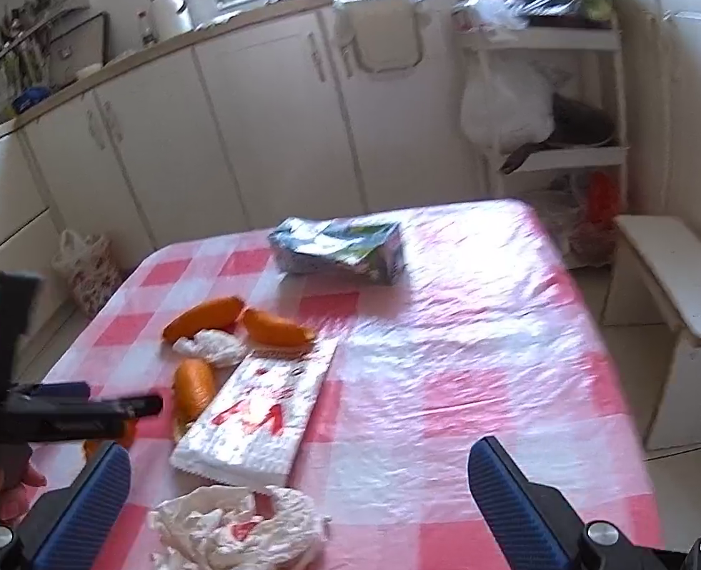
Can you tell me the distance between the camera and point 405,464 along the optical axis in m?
0.234

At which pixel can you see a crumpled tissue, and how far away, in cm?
(239, 547), 16.5 cm

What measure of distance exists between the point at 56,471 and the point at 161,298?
9.44 inches

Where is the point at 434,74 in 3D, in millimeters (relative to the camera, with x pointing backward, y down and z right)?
(-1037, -547, 229)

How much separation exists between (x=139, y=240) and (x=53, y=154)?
462 millimetres

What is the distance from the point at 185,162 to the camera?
126.0 centimetres

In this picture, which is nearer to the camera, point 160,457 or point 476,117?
point 160,457

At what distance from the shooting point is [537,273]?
368 mm

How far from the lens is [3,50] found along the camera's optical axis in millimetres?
1315

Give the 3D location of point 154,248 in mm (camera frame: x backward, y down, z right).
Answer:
(-1430, -138, -680)

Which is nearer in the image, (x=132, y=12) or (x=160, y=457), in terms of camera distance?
(x=160, y=457)

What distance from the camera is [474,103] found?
0.919 meters

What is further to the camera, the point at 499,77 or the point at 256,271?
the point at 499,77

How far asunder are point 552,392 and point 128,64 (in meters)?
1.363

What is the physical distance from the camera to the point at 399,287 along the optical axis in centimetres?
39.2

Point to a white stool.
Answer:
[684,303]

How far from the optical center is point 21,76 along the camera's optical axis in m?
1.385

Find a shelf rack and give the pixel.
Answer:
[567, 159]

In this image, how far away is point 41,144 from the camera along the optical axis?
1.217 meters

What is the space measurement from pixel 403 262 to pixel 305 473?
23.0 centimetres
